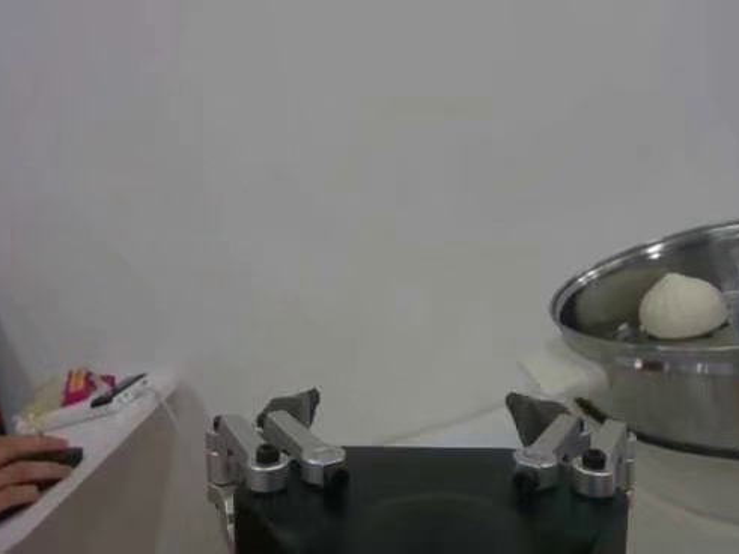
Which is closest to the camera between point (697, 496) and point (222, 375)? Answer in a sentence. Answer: Between point (697, 496) and point (222, 375), the one more in the foreground is point (697, 496).
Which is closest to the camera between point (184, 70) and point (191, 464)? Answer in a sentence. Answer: Between point (184, 70) and point (191, 464), the one more in the foreground is point (184, 70).
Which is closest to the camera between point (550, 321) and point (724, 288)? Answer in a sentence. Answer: Between point (550, 321) and point (724, 288), the one more in the foreground is point (724, 288).
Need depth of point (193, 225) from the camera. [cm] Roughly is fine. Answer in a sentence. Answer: In camera coordinates, point (193, 225) has a depth of 71 cm.
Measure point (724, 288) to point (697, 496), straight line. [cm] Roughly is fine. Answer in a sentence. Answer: distance from point (724, 288) to point (697, 496) is roughly 24 cm
